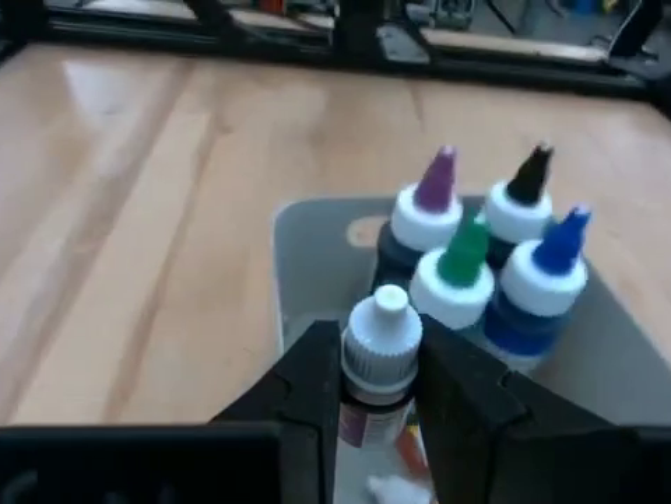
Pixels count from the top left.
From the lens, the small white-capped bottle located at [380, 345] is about 3.4 in away.
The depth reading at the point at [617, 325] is 7.1 in.
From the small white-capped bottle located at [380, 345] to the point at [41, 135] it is 15.4 in.
